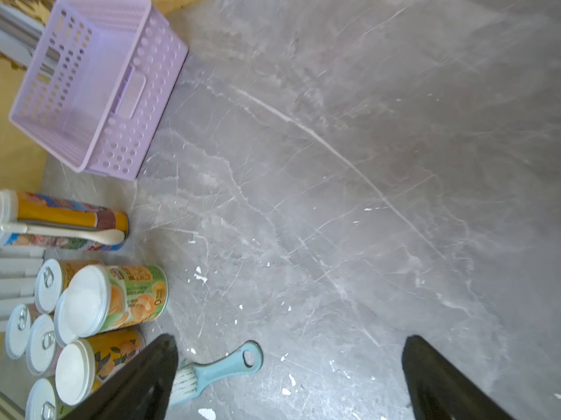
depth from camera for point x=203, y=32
42.0 cm
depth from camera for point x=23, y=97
50.6 cm
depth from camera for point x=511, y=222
20.1 cm
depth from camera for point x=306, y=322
26.0 cm
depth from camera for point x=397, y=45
27.0 cm
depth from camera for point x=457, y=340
20.4 cm
